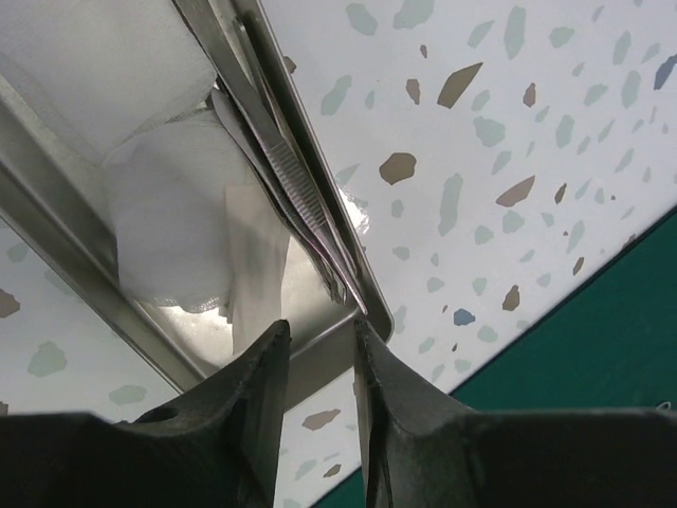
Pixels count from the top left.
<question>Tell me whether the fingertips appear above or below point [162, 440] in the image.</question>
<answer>above</answer>
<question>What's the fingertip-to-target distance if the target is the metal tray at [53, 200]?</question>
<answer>about 99 mm</answer>
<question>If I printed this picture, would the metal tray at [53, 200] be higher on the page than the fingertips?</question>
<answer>yes</answer>
